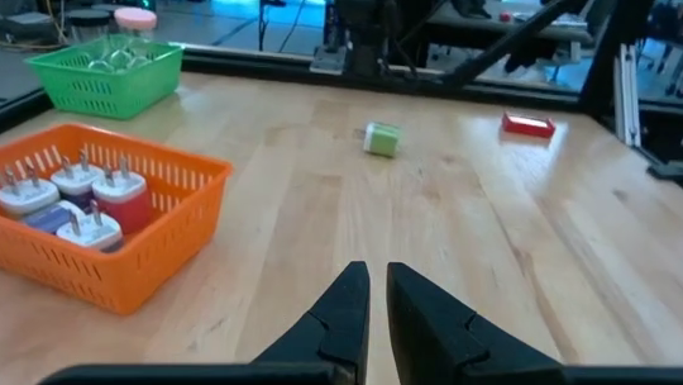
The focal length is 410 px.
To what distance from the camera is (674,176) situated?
0.456m

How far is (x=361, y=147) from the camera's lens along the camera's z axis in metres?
0.454

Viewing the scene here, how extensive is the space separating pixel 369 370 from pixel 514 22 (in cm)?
93.6

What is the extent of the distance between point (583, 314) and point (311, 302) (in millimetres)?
178

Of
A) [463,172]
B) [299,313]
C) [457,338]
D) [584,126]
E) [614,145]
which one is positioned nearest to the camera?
[457,338]

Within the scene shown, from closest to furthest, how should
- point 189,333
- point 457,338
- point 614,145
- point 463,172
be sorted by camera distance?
point 457,338
point 189,333
point 463,172
point 614,145

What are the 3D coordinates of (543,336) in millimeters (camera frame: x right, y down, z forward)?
(123, 88, 247)

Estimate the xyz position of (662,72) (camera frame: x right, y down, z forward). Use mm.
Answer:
(2873, -1070, 3698)

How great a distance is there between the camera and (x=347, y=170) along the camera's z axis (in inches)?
16.03

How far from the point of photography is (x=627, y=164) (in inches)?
19.30

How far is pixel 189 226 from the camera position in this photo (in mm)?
251

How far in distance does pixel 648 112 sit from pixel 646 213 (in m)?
0.313

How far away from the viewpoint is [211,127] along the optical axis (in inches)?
18.28

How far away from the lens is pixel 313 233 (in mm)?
313

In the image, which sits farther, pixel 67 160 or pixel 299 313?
pixel 67 160

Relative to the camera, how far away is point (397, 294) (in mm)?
89

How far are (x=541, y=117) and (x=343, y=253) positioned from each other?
1.506 feet

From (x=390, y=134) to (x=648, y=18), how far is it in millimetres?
432

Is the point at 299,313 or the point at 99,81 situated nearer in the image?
the point at 299,313

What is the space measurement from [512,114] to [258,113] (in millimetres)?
336

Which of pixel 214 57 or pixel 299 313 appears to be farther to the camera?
pixel 214 57

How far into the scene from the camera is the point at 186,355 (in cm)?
21.2

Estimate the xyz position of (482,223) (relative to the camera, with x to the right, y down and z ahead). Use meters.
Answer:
(0.120, 0.026, 0.348)
